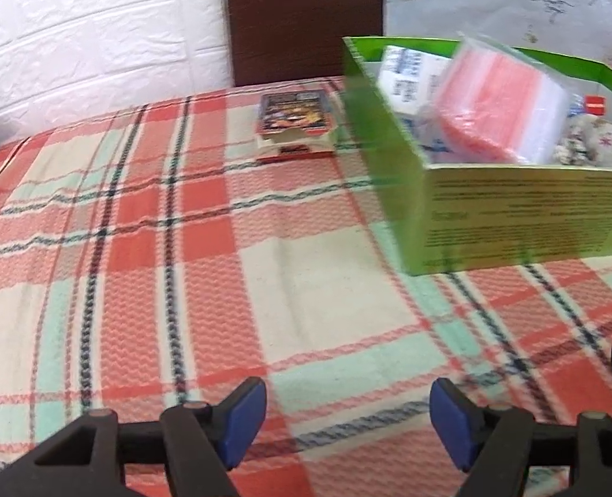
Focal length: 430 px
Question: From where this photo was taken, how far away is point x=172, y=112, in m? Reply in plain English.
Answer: Roughly 0.407 m from the viewpoint.

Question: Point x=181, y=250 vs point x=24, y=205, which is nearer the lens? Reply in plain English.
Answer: The closer one is point x=181, y=250.

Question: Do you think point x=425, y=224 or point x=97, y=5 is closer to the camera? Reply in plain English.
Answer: Point x=425, y=224, I think.

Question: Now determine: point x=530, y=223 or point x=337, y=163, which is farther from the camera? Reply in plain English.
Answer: Point x=337, y=163, it's more distant.

